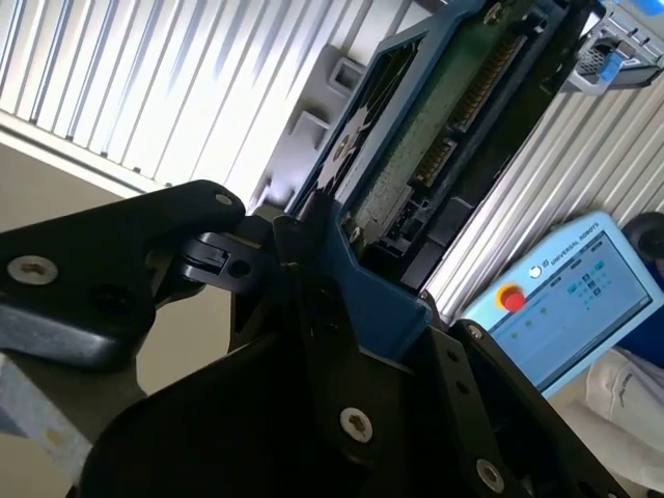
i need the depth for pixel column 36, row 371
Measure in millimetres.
It's roughly 61 mm from the lens.
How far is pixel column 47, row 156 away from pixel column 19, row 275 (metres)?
Roughly 0.53 m.
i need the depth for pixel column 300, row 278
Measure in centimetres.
Roughly 10 cm.
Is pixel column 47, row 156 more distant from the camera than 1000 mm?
No
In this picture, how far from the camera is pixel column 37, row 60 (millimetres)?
The camera is 455 mm from pixel column 37, row 60.
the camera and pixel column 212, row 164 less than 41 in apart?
Yes
